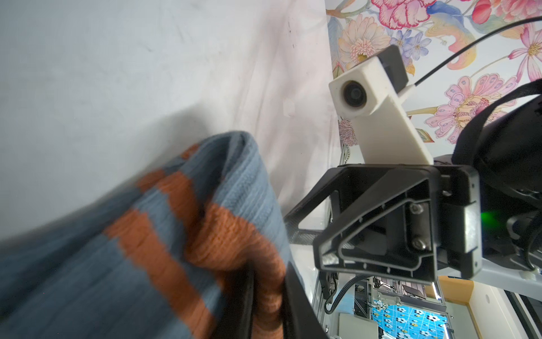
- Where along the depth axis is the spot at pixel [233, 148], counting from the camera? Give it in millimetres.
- 83 millimetres.
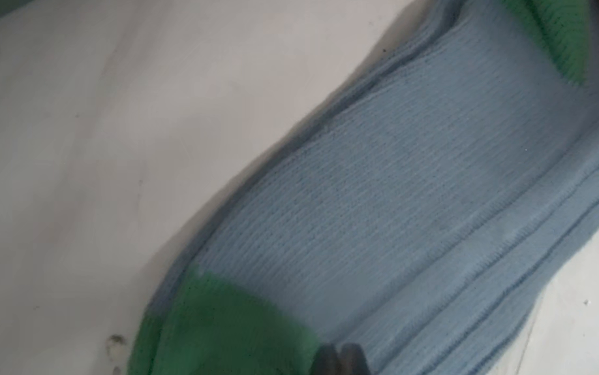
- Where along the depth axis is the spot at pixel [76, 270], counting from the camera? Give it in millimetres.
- 112 millimetres.
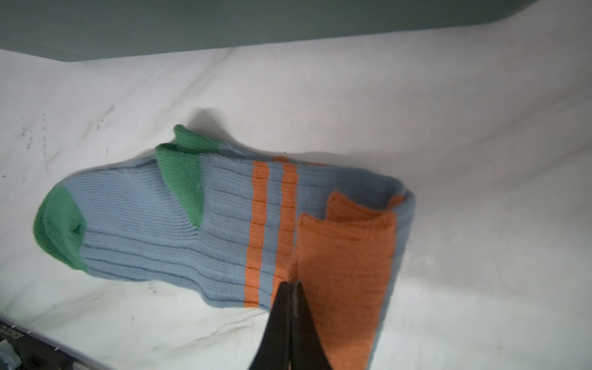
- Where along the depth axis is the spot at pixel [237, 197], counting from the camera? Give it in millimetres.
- 123 millimetres.
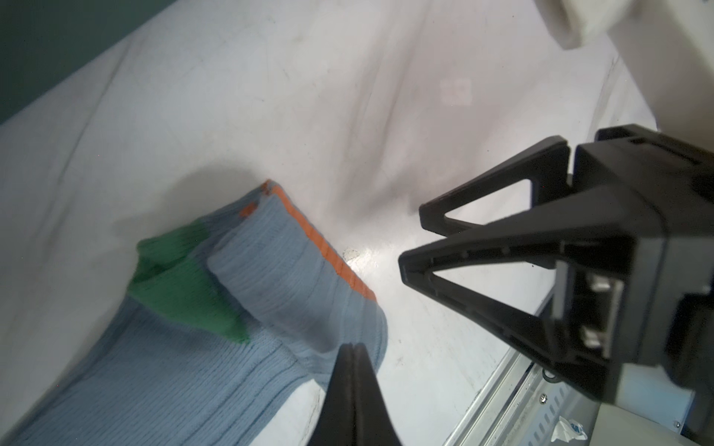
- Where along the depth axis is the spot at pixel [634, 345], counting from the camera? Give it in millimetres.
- 72 millimetres.
